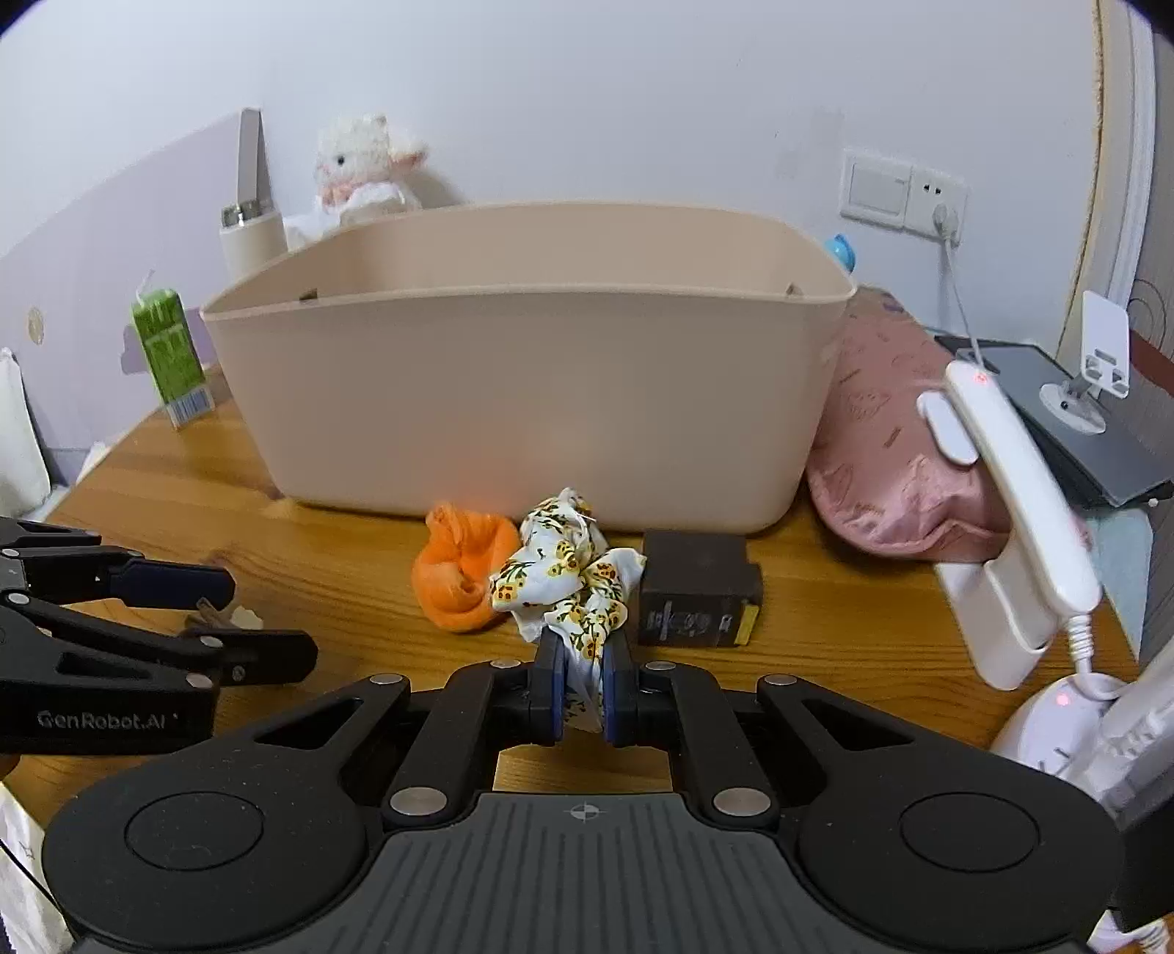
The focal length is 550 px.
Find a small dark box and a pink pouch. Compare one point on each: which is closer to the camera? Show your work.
Small dark box: pixel (698, 588), depth: about 18.7 cm
Pink pouch: pixel (886, 492), depth: about 20.8 cm
Compare the depths: 18.7 < 20.8
Answer: small dark box
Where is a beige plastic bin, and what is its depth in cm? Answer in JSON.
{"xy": [646, 359], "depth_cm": 18.1}
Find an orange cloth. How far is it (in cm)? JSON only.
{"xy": [467, 548], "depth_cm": 22.1}
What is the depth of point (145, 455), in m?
0.33
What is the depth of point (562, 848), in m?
0.05
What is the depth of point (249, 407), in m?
0.22
